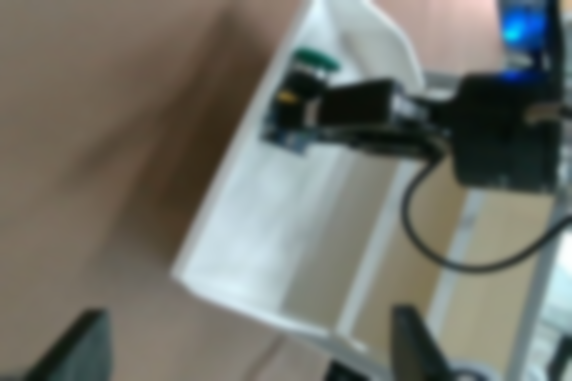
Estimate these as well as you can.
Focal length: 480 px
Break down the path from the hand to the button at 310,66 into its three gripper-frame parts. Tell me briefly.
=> 30mm right, 98mm up and 194mm forward to get there.
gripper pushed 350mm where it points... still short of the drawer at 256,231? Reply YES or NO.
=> NO
